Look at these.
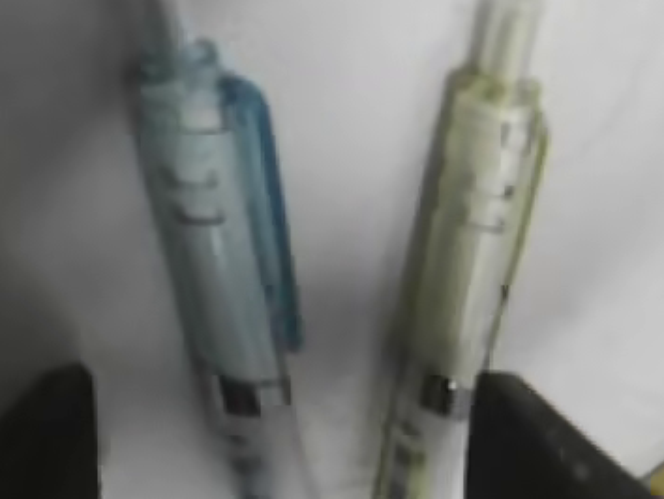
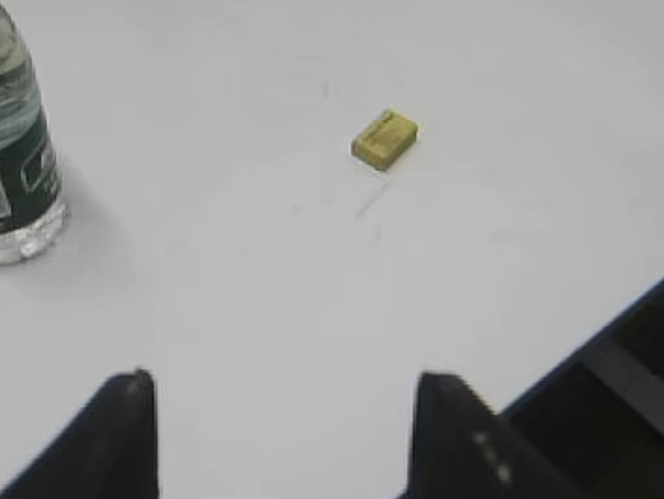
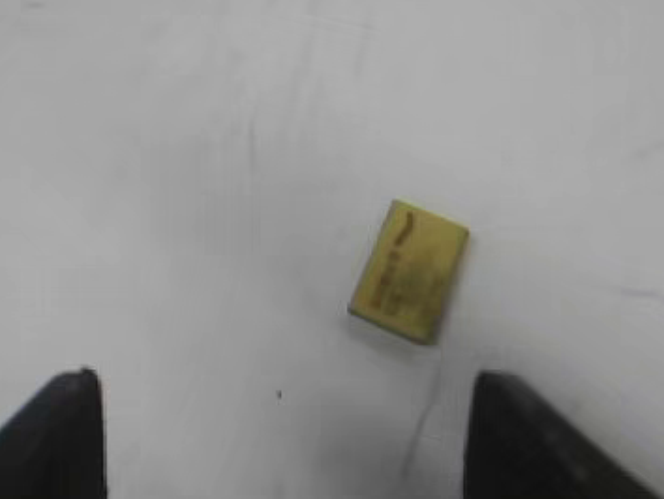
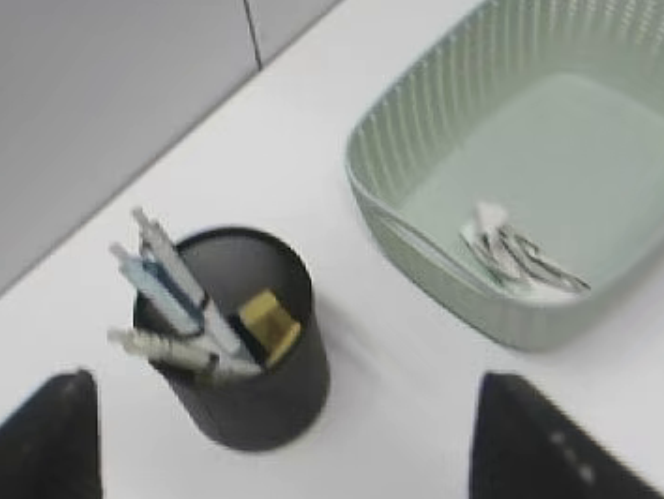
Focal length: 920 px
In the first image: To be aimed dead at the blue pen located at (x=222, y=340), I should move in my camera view up.
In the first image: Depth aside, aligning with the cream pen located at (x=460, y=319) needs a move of 2.4 cm right and 1.2 cm up.
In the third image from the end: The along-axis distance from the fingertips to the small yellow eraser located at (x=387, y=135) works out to 36.5 cm.
